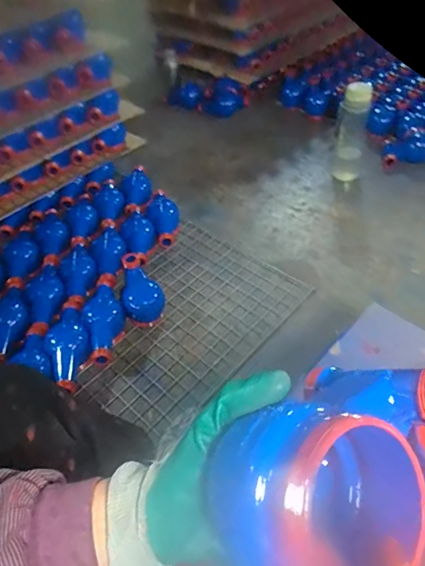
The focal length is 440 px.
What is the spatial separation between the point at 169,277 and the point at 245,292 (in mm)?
195

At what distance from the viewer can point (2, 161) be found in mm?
1130

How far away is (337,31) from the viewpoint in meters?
1.764

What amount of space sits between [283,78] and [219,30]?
0.281 m

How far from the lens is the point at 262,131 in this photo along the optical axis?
5.242 ft

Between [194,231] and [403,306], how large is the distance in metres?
0.550

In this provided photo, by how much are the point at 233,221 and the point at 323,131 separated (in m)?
0.529

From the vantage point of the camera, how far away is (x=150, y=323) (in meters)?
1.020

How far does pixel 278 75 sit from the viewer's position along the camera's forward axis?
5.244ft

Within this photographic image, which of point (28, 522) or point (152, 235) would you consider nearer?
point (28, 522)

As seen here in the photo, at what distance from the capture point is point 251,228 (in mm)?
1223

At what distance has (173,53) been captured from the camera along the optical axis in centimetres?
168.6

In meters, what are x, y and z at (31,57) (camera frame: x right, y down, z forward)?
(-0.423, -0.530, 1.042)

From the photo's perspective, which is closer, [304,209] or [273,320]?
[273,320]

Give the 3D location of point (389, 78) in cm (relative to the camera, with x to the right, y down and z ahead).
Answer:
(62.2, -71.8, 155.9)

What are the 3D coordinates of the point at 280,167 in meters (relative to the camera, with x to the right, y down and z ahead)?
(0.220, -0.372, 1.429)

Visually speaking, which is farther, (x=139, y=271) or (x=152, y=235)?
(x=152, y=235)

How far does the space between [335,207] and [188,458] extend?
1.102 m

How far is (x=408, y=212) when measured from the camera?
3.913ft

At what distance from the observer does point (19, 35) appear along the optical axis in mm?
1013

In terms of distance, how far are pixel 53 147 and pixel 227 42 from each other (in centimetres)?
72.5

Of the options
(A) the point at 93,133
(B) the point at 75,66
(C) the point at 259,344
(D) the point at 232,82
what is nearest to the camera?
(C) the point at 259,344

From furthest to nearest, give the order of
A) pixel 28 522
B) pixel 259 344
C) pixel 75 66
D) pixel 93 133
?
pixel 93 133
pixel 75 66
pixel 259 344
pixel 28 522
